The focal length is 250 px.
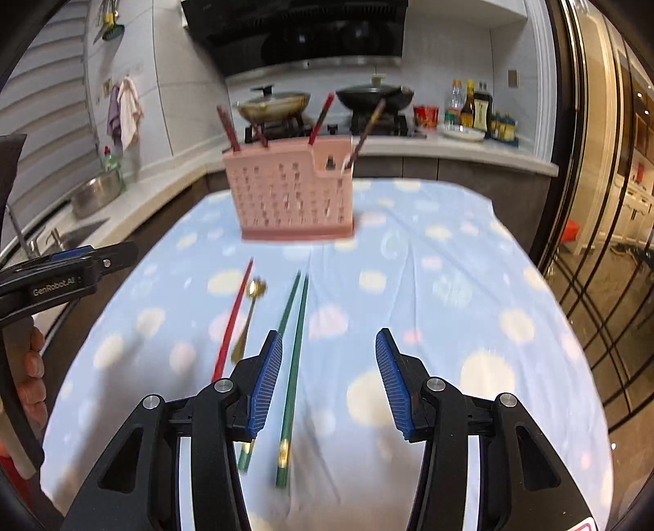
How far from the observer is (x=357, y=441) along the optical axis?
0.165 meters

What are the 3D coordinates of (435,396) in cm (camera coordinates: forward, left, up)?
(6.9, -3.4, -3.8)

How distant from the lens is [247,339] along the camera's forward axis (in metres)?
0.249

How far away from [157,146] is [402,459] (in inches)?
43.40

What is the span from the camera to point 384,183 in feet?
1.764

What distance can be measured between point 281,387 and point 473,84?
1.323 meters

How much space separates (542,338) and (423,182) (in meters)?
0.430

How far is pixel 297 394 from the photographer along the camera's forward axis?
200 mm

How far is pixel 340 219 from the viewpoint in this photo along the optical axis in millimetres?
363

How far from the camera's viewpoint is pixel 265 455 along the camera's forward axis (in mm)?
157

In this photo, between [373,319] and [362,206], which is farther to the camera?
[362,206]

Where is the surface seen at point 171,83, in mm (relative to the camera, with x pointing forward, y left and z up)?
(620, 601, 733)

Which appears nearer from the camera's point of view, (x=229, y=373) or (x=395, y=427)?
(x=395, y=427)

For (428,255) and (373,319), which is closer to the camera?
(373,319)

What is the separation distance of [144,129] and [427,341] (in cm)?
110.9

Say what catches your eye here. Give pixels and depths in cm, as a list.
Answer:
- table [450,261]: 32.0 cm
- pink holder [292,194]: 33.8 cm

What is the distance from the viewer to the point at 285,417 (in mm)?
182

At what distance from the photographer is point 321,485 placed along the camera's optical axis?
0.453 feet
